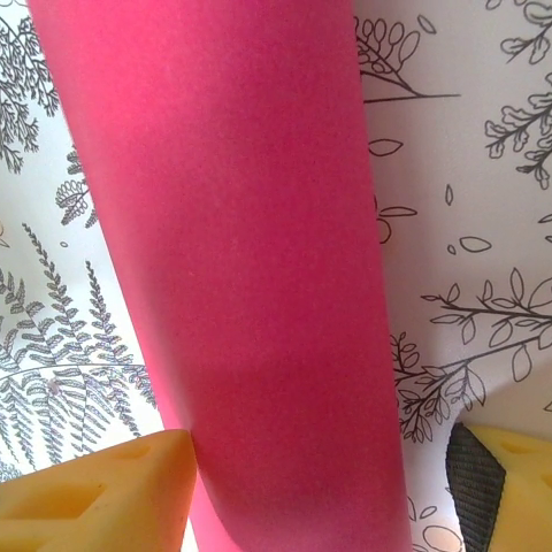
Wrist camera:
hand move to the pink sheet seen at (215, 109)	1.7 centimeters left, 6.6 centimeters up, 0.2 centimeters forward
